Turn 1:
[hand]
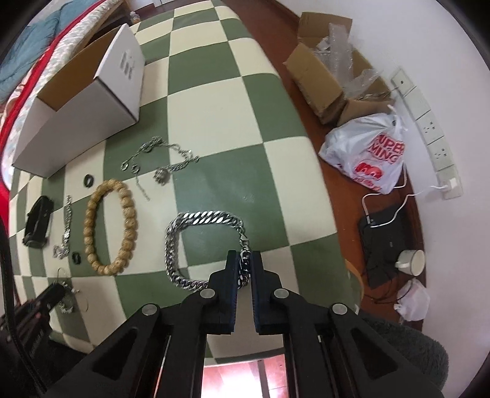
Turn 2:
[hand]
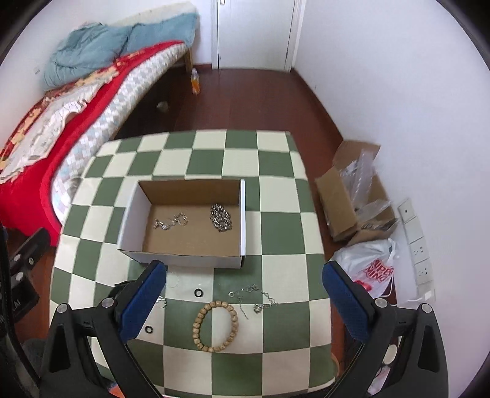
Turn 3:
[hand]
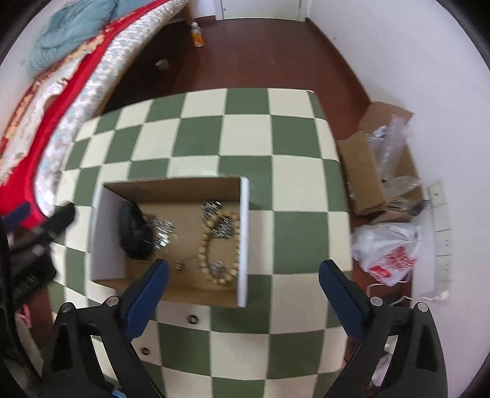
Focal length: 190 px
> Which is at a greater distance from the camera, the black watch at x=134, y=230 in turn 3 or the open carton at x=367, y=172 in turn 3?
open carton
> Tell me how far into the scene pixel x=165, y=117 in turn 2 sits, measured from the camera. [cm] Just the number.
119.8
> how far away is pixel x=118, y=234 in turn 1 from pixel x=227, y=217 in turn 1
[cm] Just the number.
9.6
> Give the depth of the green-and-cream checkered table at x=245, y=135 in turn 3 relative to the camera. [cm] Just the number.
26.8
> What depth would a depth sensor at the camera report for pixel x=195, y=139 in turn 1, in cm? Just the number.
14.3
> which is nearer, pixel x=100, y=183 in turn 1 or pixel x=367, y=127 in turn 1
pixel x=100, y=183 in turn 1
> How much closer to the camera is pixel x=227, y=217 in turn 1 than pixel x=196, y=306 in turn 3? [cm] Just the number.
7.8
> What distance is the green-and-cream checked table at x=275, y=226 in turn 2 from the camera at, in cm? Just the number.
32.4
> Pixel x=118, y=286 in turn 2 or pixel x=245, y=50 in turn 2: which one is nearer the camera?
pixel x=118, y=286 in turn 2
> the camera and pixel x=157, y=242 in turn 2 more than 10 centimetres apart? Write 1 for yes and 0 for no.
1
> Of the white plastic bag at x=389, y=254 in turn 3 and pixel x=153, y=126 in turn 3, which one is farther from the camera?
white plastic bag at x=389, y=254 in turn 3
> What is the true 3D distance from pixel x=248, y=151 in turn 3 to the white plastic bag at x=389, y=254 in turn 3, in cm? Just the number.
56.5
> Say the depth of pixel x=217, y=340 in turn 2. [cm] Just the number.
22.6
